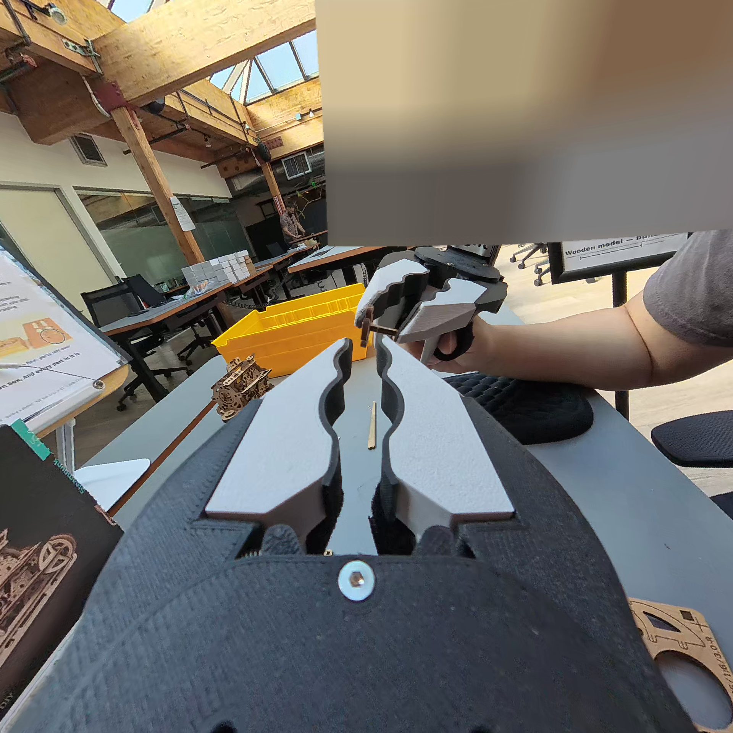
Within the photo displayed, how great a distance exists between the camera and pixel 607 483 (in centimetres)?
24.9

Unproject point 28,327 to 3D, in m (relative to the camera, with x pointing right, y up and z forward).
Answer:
(-0.403, 0.046, 0.367)

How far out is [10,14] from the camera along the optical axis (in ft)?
8.64

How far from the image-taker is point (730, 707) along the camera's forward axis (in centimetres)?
14.0

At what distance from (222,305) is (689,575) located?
4.26m

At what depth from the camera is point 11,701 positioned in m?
0.22

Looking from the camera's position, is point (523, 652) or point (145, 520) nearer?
point (523, 652)

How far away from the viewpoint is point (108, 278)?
14.924ft

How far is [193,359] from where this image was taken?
12.168 ft

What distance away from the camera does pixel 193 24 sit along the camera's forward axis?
3.26m

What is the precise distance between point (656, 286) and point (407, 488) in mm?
383

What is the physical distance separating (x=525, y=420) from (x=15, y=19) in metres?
4.99

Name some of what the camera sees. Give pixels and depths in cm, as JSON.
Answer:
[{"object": "gear", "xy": [367, 323], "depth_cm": 15.7}, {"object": "thin stick", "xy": [372, 426], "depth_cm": 39.2}, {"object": "small built wooden model", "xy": [240, 386], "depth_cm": 46.9}, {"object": "yellow bin", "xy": [293, 329], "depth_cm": 55.4}]

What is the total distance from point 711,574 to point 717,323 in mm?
204

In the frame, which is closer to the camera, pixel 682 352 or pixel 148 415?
pixel 682 352

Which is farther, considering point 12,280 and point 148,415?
point 148,415

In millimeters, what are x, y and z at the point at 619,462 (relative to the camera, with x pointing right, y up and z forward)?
(217, -82, 263)

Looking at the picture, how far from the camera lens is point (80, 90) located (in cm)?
357.4
